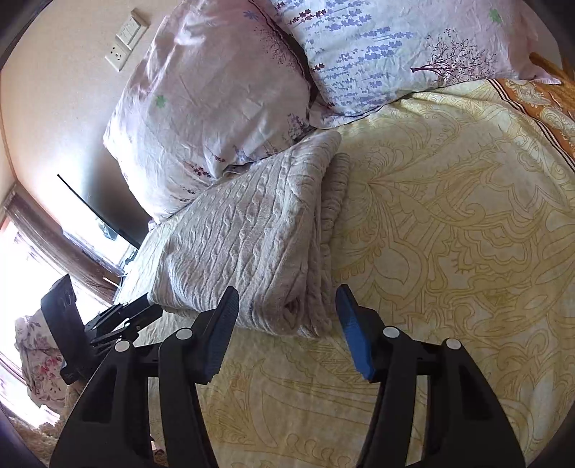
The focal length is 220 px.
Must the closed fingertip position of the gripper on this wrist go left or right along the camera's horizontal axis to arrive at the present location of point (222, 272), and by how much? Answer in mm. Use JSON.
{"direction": "left", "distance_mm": 54}

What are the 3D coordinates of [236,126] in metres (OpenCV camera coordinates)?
(-0.081, -0.168, 0.315)

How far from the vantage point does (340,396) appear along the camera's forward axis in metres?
0.10

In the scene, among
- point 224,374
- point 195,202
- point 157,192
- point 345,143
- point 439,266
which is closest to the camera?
point 439,266

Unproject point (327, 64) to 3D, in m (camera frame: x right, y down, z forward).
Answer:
(0.057, -0.241, 0.245)

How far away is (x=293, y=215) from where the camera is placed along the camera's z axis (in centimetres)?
14.0

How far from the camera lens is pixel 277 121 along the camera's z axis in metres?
0.31

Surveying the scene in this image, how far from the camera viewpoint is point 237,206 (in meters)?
0.21

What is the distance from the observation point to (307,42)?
22.6 cm

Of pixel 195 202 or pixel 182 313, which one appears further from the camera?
pixel 195 202

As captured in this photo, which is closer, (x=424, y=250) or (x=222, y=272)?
(x=424, y=250)

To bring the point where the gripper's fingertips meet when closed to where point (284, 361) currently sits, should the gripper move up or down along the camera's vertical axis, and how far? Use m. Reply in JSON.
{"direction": "down", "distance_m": 0.056}

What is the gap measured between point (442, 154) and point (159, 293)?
348 millimetres

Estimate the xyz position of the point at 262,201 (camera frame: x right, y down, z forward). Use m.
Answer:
(-0.022, -0.027, 0.191)

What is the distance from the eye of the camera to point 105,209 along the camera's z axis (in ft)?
2.51

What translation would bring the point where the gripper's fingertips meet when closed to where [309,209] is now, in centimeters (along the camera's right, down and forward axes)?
(1.4, -5.2, 1.5)

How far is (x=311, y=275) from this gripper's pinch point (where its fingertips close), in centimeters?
1.8

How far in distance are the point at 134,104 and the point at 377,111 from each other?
42.9 centimetres

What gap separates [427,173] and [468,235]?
0.246 feet

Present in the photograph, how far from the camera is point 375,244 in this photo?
6.27 inches

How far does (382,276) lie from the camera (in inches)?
5.53

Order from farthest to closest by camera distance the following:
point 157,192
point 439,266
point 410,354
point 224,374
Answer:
1. point 157,192
2. point 224,374
3. point 439,266
4. point 410,354

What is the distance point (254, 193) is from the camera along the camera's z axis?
210 millimetres

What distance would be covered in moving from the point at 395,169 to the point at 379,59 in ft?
0.55

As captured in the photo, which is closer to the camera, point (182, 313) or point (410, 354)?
point (410, 354)

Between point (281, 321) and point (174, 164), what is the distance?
377mm

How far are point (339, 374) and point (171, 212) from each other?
529mm
